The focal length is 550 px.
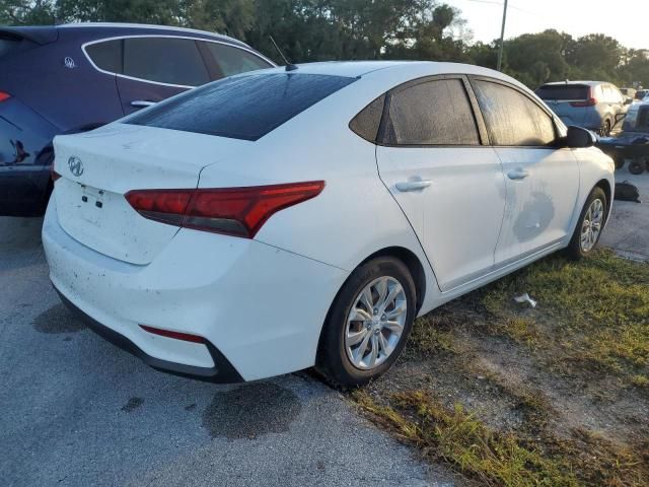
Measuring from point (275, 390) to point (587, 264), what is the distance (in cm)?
318

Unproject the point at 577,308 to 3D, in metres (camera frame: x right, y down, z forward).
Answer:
(1.74, 0.45, 3.79)

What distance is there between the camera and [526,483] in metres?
2.15

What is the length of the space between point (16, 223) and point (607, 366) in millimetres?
5157

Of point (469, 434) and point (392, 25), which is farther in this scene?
point (392, 25)

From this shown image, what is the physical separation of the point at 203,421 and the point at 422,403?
1042 mm

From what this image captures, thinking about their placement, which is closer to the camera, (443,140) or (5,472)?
(5,472)

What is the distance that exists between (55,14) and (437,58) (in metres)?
26.2

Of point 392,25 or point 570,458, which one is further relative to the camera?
point 392,25

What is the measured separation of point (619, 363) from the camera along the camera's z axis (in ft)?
10.2

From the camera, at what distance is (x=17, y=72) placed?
13.0 ft

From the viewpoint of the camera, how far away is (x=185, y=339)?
7.10 ft

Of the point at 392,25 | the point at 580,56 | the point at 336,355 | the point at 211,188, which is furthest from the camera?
the point at 580,56

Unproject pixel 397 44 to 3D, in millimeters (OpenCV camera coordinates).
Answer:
(5628, -15468, 42750)

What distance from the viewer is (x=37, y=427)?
8.13 feet

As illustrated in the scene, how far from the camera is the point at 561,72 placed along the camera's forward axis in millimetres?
42844

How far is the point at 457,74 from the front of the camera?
329 cm

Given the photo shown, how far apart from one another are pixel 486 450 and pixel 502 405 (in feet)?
1.40

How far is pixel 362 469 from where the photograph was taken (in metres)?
2.26

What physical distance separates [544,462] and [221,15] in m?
26.9

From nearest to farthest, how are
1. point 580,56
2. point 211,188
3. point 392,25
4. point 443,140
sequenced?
1. point 211,188
2. point 443,140
3. point 392,25
4. point 580,56

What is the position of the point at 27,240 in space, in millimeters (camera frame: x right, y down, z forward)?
(-2621, -22, 4867)

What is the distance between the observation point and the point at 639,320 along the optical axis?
364 cm
